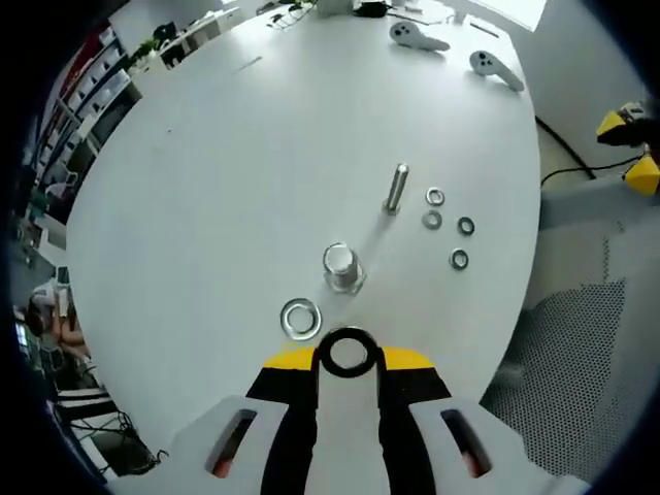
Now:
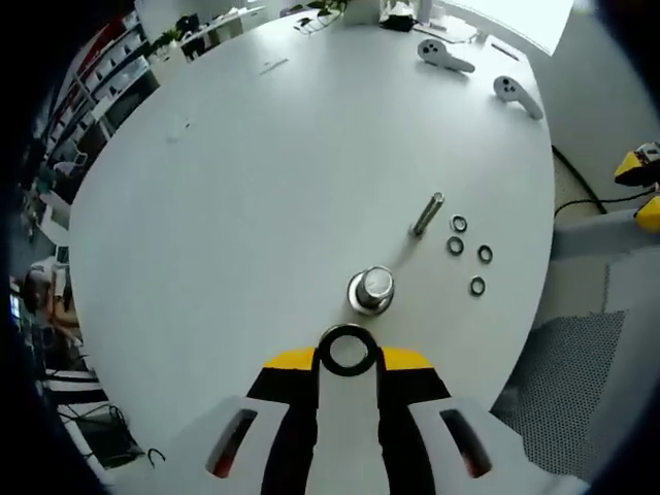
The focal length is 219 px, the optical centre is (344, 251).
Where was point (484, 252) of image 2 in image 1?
[465, 224]
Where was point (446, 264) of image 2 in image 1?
[423, 239]
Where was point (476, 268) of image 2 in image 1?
[458, 241]
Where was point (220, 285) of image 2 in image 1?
[207, 276]
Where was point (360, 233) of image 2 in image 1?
[334, 214]
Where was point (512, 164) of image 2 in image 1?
[493, 136]
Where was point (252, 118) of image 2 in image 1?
[230, 116]
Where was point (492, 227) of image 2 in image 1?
[474, 201]
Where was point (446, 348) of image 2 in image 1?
[429, 324]
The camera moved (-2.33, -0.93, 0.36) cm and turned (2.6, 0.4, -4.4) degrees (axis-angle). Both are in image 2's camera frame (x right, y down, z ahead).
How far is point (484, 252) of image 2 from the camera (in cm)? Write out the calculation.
In image 1: (465, 224)
Lens distortion: too large to triangulate
Depth by eye ≈ 19.5 cm
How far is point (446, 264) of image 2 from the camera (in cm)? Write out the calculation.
In image 1: (423, 239)
Lens distortion: too large to triangulate
Depth by eye ≈ 19.3 cm
